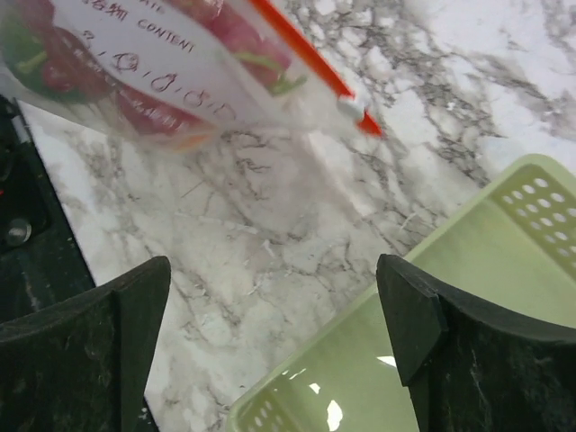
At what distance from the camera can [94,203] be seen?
1.240 feet

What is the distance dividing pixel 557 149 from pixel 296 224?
0.812 ft

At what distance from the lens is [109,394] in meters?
0.10

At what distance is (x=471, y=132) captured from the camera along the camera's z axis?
0.33 metres

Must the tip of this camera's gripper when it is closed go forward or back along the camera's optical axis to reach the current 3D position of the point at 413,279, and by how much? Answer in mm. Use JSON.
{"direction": "back", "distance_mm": 39}

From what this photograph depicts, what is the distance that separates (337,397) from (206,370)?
0.12 m

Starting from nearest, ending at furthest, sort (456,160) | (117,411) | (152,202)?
(117,411), (456,160), (152,202)

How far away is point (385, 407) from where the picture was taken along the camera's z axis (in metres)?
0.30

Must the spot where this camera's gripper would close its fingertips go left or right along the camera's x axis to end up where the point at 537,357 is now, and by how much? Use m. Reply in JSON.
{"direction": "right", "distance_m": 0.046}

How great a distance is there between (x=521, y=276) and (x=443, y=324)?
0.27m

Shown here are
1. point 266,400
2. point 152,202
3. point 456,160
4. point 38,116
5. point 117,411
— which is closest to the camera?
point 117,411

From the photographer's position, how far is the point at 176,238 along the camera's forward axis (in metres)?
0.36

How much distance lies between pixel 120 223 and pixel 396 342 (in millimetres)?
328

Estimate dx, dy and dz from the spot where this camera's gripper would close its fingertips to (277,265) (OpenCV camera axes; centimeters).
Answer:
(-0.5, 2.7, 18.9)

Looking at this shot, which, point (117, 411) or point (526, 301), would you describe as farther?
point (526, 301)

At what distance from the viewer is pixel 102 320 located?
9.3cm

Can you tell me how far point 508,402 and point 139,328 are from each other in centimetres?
10.3

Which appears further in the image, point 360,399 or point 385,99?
point 385,99

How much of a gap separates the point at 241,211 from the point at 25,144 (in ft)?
0.89

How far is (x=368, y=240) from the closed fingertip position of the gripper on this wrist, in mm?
197

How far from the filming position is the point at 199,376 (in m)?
0.33

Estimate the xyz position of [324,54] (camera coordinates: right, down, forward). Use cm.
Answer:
(3.6, -17.0, 36.7)

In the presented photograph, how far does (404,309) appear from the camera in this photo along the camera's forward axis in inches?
4.58

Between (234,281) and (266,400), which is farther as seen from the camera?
(234,281)

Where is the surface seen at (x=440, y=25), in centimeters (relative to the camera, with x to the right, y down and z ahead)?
(15.2, -19.4, 35.4)

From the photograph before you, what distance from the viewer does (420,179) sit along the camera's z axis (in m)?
0.33

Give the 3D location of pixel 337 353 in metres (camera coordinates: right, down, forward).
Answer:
(0.042, 0.120, 0.314)
